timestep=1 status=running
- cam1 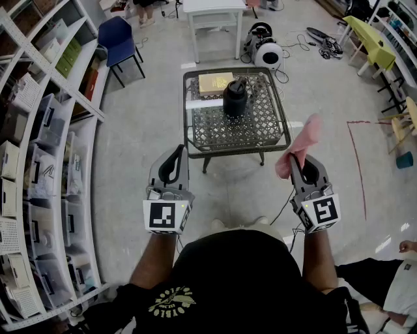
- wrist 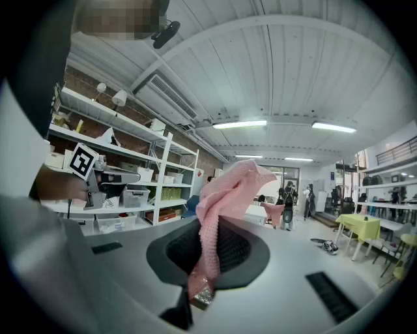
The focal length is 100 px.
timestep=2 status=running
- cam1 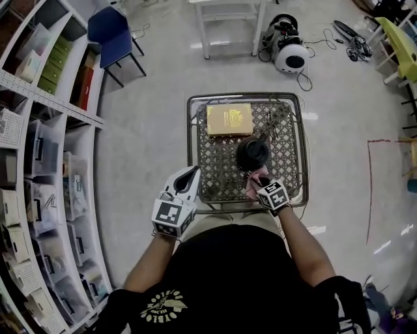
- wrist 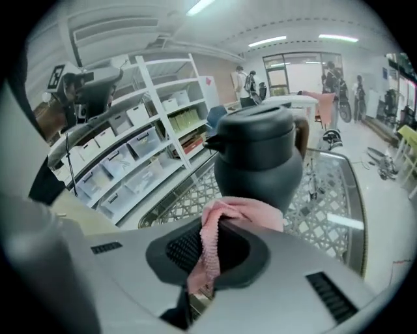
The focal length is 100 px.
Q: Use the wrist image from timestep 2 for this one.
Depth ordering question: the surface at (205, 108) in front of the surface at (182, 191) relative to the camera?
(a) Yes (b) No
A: (b)
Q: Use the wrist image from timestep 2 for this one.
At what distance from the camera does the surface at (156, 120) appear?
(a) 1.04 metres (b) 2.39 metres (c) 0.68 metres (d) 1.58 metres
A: (d)
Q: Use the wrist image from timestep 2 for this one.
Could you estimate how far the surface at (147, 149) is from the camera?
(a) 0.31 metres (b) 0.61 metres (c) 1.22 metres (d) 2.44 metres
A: (c)
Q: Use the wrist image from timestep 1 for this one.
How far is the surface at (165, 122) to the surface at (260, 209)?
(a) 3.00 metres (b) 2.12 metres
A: (a)
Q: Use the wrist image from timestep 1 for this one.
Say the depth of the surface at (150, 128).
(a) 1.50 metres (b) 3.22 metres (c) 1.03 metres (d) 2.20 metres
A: (a)
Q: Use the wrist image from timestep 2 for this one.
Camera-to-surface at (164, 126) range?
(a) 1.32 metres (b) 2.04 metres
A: (a)
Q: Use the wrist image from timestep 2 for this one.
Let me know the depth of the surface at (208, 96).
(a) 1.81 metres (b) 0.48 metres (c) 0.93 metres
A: (a)
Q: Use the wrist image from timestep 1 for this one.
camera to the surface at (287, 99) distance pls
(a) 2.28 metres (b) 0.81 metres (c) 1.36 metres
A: (c)
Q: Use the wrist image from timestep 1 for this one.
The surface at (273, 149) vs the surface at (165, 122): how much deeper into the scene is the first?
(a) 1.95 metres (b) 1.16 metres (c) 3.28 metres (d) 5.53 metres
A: (b)
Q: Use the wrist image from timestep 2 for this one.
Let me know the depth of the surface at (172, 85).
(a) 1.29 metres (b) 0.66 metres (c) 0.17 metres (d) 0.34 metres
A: (a)
